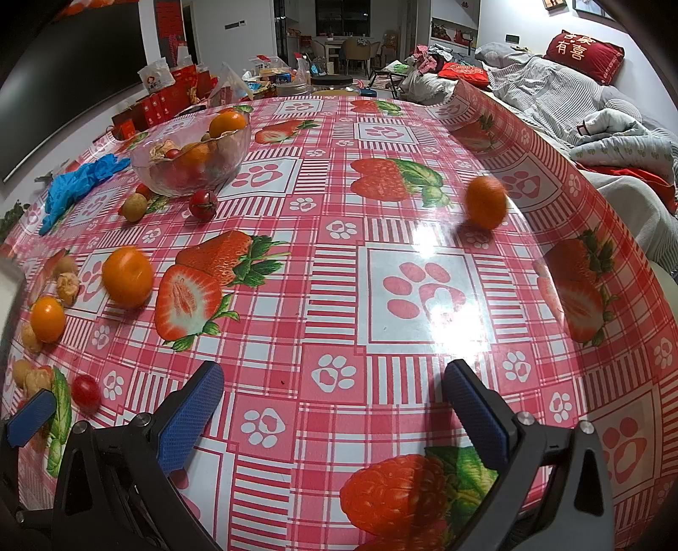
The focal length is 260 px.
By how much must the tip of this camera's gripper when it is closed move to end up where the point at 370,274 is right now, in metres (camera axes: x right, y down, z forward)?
(0.021, -0.045, 0.018)

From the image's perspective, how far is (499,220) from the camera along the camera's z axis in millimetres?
155

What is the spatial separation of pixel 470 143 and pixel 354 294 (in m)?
0.279

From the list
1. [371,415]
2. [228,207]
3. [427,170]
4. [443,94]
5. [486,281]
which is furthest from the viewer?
[443,94]

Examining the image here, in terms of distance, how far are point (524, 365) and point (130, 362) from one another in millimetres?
223

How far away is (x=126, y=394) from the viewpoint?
10.2cm

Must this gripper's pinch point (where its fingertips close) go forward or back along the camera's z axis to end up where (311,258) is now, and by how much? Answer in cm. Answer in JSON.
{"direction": "forward", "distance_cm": 2.6}

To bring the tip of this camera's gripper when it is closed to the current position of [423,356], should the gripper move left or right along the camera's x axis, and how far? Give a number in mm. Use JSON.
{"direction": "right", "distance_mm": 43}

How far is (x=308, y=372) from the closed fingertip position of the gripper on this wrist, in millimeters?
18

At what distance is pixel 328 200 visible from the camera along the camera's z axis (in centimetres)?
19.0

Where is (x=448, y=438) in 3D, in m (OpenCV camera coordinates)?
(0.052, 0.066, 0.094)

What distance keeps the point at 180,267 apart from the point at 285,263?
2.94 inches

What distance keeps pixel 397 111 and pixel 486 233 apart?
0.306 metres

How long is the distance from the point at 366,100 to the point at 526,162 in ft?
1.013

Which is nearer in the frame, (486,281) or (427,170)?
(486,281)

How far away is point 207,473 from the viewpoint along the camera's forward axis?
0.085 m

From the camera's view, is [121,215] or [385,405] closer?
[385,405]

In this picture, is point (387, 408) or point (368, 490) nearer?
point (368, 490)

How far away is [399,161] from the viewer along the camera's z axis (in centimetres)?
23.1

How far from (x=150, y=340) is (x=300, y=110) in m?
0.391

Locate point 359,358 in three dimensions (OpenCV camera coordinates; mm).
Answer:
(13, 32, 119)

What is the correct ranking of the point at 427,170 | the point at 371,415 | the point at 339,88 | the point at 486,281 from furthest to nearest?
the point at 339,88
the point at 427,170
the point at 486,281
the point at 371,415

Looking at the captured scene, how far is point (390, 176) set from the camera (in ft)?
0.697

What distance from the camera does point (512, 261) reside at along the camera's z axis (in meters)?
0.152

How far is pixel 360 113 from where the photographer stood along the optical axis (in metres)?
0.330

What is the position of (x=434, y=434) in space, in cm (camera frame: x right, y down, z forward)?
(4.5, 6.4, 9.6)

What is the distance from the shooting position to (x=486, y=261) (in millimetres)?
152
